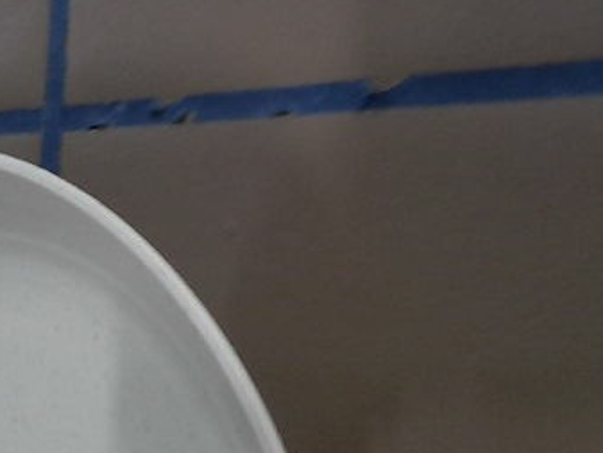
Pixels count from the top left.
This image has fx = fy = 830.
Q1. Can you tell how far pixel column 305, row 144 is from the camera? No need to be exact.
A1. 0.26 m.

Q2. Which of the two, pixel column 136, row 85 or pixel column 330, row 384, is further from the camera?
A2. Pixel column 136, row 85 is farther.

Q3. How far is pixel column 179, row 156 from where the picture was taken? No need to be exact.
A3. I'd say 0.28 m.

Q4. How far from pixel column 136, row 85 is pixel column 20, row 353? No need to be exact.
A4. It comes to 0.12 m.

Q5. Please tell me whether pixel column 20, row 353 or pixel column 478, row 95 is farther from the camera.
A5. The more distant is pixel column 478, row 95.

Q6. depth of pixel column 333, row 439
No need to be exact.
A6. 0.24 m.

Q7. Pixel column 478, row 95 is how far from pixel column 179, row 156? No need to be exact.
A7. About 0.10 m apart.

